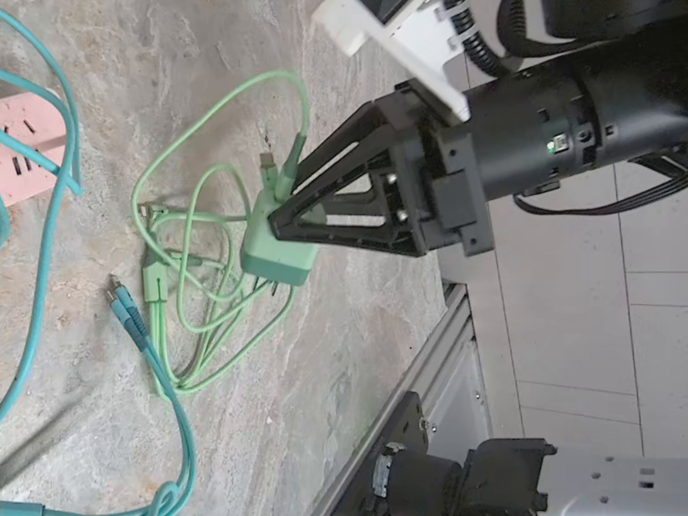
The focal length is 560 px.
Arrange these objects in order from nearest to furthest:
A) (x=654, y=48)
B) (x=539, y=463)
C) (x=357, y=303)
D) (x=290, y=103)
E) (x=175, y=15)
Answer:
(x=654, y=48) → (x=175, y=15) → (x=290, y=103) → (x=539, y=463) → (x=357, y=303)

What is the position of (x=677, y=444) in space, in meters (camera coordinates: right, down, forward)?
(0.361, 0.199, 0.852)

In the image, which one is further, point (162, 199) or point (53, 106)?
point (162, 199)

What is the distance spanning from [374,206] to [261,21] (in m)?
0.19

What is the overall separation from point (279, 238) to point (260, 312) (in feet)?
0.32

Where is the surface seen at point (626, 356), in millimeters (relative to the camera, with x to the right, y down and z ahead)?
(305, 103, 822)

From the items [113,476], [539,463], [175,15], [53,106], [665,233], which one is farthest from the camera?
[665,233]

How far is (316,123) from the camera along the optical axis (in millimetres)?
512

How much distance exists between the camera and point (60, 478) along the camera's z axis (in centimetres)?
27.1

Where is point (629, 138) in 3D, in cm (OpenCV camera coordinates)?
(12.6, -5.5, 32.8)

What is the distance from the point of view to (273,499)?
0.45m

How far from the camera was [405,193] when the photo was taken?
331 mm

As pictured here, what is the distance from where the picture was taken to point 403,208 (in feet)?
1.11

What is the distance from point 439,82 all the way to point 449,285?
0.56 meters

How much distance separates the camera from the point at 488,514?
0.53 meters

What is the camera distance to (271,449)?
44.9 centimetres

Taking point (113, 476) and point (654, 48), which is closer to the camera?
point (113, 476)

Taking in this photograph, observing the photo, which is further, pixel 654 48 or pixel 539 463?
pixel 539 463

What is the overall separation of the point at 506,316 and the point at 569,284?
0.08 metres

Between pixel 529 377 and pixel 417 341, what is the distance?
237 mm

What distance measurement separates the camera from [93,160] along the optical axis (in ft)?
0.94

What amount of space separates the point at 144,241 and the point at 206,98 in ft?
0.37

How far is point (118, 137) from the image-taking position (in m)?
0.30
